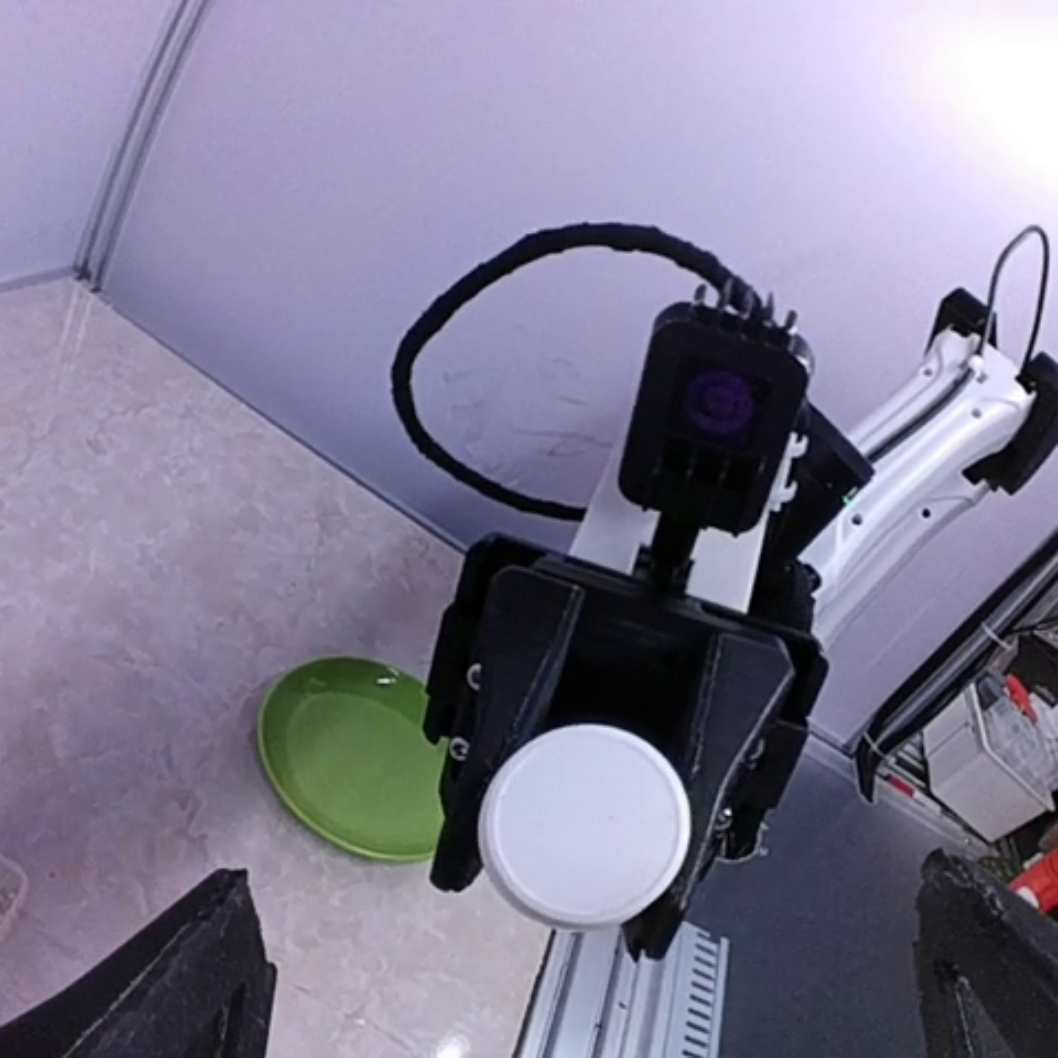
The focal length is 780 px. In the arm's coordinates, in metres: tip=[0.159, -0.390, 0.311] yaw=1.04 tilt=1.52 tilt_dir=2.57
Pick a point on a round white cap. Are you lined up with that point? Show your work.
Round white cap: pixel (585, 814)
Spot straight below the gripper: (589, 915)
Offset right in the picture: about -0.003 m
Offset up in the picture: about 0.012 m
Picture right, in the arm's axes = (cos(yaw), sin(yaw)) = (cos(1.04), sin(1.04)) = (0.506, 0.862)
Picture up, in the arm's axes = (-sin(yaw), cos(yaw)) = (-0.862, 0.506)
Move = offset right * picture right + offset up * picture up = -0.003 * (0.506, 0.862) + 0.012 * (-0.862, 0.506) = (-0.012, 0.003) m
Target = tip + move = (0.159, -0.390) + (-0.012, 0.003) = (0.147, -0.387) m
Length of the move = sqrt((-0.012)^2 + 0.003^2) = 0.012 m
Lined up (within 0.02 m)? 0.012 < 0.02, so yes
